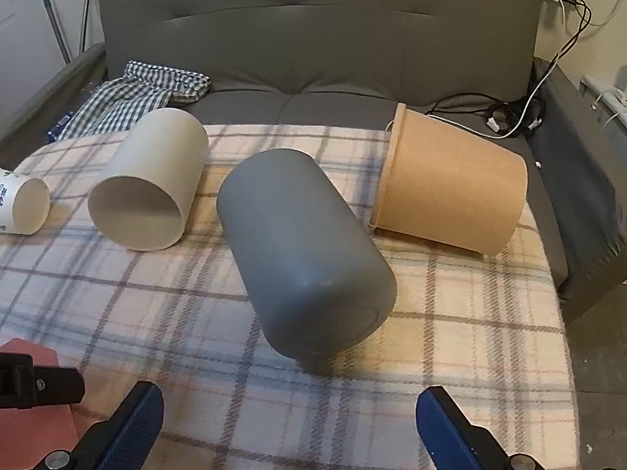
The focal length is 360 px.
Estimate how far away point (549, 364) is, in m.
0.18
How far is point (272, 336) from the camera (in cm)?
16.6
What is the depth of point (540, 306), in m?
0.20
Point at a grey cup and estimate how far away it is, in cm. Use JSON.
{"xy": [303, 259], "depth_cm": 15.7}
